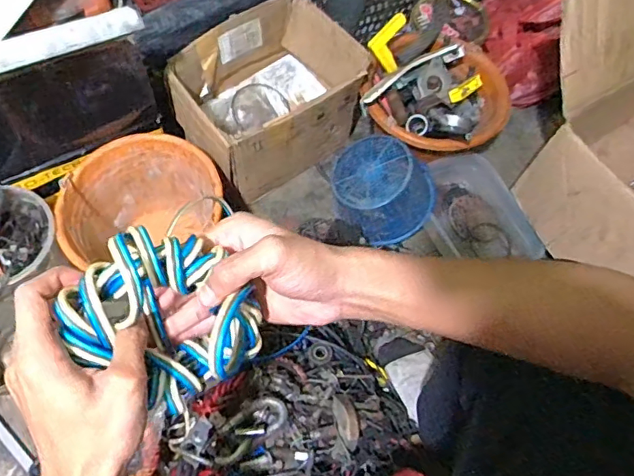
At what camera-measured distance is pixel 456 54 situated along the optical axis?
3.068ft

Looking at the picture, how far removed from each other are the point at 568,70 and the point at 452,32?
0.259 m

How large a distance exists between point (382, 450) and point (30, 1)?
32.98 inches

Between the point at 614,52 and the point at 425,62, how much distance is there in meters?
0.287

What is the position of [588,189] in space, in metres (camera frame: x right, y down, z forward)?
(0.421, -0.074, 0.807)

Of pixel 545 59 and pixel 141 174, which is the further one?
pixel 545 59

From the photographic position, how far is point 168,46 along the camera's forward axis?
2.813 ft

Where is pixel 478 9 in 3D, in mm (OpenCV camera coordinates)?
(318, -449, 1037)

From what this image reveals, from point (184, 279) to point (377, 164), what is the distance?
59.2 centimetres

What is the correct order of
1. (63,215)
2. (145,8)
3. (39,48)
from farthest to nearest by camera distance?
(145,8), (63,215), (39,48)

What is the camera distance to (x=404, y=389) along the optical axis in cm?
79.7

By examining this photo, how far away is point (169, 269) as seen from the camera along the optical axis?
0.307m

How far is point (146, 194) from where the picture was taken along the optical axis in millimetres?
898

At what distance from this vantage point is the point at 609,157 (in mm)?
1094

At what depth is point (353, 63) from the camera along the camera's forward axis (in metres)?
0.907

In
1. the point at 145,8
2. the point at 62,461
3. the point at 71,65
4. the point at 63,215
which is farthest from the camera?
the point at 145,8

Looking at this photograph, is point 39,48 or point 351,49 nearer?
point 39,48

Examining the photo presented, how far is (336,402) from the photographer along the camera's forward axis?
0.684 metres

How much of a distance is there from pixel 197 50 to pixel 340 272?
65.6 centimetres

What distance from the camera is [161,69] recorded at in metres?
0.867

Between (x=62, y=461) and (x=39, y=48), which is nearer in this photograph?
(x=62, y=461)

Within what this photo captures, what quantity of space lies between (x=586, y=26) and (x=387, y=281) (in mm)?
644

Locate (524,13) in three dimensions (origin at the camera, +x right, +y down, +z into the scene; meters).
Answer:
(0.422, -0.456, 1.073)
